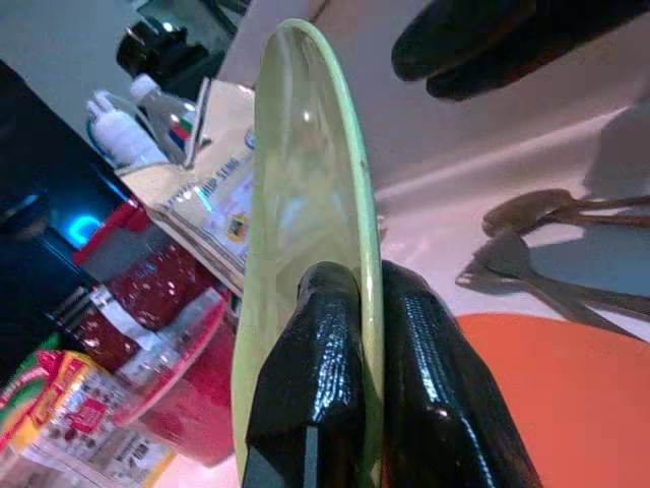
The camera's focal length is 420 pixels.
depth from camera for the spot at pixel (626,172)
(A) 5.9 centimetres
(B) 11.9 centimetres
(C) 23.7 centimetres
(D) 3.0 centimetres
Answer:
(C)
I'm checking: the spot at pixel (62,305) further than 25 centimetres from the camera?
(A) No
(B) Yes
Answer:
(B)
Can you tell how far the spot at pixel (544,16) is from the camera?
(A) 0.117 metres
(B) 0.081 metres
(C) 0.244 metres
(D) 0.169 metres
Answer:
(A)
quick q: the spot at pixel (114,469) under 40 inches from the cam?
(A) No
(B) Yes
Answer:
(B)
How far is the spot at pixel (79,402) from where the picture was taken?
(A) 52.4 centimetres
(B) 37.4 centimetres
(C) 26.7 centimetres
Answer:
(B)
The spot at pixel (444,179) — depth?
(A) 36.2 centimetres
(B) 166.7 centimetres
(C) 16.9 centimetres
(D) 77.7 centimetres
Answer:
(A)
